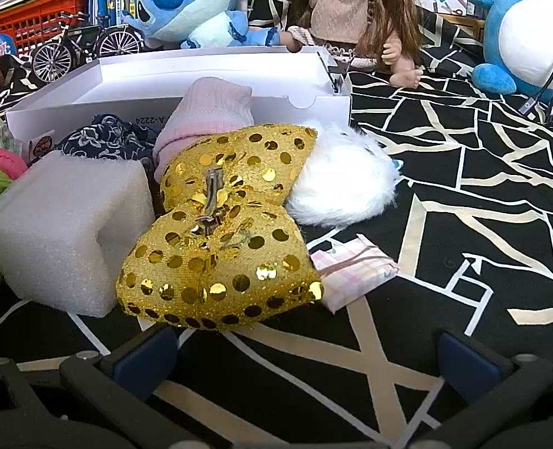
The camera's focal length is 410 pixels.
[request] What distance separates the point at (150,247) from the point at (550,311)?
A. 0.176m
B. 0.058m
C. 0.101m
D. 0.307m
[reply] A
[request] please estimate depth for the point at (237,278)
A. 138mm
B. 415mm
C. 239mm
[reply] A
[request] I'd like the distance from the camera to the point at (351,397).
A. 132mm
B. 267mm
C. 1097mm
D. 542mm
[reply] A
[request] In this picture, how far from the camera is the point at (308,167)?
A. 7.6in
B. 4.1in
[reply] A
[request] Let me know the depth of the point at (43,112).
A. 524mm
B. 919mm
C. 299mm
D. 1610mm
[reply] C
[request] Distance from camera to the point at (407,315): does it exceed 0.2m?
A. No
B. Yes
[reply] A
